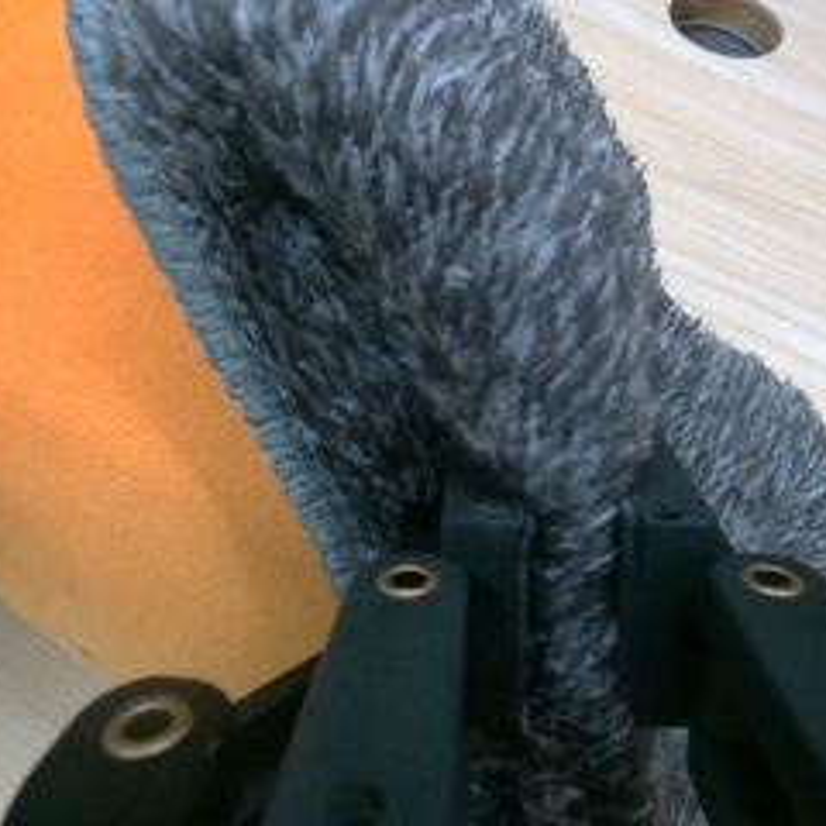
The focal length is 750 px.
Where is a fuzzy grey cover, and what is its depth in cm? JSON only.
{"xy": [376, 177], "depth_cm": 7.2}
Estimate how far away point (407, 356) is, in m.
0.080
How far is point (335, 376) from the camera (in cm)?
8.3
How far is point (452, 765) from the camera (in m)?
0.049
